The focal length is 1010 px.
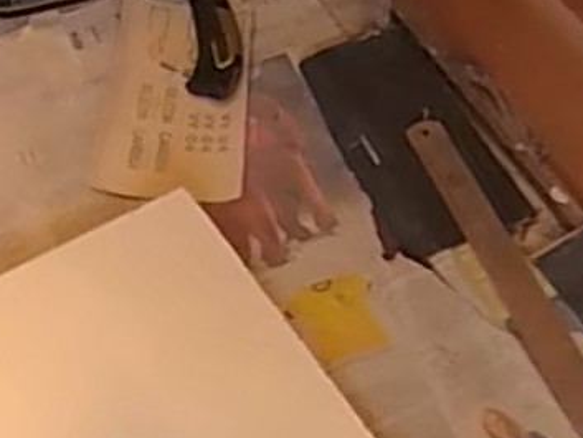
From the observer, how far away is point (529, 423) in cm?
59.7

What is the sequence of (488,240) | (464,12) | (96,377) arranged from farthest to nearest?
(464,12) → (488,240) → (96,377)

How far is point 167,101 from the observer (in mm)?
731

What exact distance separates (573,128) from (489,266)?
0.11 metres

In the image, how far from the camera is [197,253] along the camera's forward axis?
63.9cm

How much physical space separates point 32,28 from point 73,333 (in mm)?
279

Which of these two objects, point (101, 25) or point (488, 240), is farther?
point (101, 25)

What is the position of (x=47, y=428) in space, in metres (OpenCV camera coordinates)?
(-0.142, 0.122, 0.581)

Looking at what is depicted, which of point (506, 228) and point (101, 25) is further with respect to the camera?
point (101, 25)

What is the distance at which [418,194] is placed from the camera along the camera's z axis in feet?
2.25

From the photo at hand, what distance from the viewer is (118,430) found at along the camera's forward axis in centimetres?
58.3

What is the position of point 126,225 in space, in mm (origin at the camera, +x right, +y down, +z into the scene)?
(-107, 4, 649)

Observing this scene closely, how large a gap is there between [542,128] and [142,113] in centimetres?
28.0

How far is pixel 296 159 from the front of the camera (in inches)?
27.59

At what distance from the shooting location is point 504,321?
0.63 metres

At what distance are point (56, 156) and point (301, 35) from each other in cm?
21.3

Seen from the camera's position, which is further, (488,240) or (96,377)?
(488,240)

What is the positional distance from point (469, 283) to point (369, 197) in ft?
0.30

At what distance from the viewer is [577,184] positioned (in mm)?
670

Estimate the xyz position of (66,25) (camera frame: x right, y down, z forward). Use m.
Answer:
(-0.175, -0.150, 0.776)

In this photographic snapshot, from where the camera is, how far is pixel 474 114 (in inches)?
28.45

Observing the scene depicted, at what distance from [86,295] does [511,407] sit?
0.27 meters

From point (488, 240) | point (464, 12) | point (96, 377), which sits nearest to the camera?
point (96, 377)
